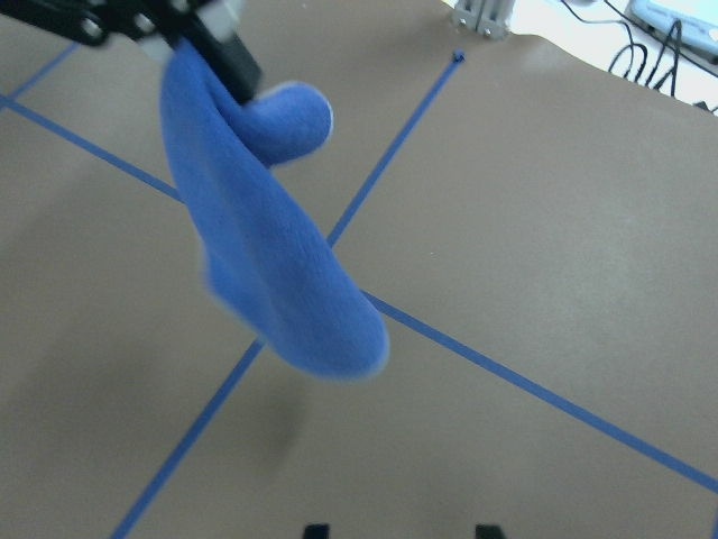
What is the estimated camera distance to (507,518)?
1.306ft

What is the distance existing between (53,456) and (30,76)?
1.393ft

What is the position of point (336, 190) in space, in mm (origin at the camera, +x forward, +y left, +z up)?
(528, 25, 79)

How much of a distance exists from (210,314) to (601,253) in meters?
0.375

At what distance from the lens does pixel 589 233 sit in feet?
1.688

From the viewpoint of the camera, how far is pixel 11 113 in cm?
55.8

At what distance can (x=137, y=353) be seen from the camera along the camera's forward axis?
44.6cm

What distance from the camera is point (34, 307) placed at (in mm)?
461

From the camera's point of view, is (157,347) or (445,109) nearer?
(157,347)

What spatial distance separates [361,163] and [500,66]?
0.717 feet

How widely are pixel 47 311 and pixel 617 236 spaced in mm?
540

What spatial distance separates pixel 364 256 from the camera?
495 millimetres

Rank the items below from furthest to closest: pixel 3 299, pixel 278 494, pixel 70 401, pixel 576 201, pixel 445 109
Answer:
pixel 445 109
pixel 576 201
pixel 3 299
pixel 70 401
pixel 278 494

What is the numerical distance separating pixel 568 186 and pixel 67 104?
0.544 m

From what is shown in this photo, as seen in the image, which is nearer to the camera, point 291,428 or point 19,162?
point 291,428

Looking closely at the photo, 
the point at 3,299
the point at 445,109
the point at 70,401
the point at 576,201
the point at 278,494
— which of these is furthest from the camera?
the point at 445,109

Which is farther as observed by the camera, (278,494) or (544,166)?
(544,166)

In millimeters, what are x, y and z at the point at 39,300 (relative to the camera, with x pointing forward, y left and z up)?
(464, 287, -29)

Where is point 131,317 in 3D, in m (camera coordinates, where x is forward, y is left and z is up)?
(0.460, 0.203, -0.044)

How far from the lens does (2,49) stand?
602 millimetres

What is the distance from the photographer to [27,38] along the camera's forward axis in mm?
610

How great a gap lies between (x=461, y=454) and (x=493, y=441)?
0.028 meters

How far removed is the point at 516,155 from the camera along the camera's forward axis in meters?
0.555
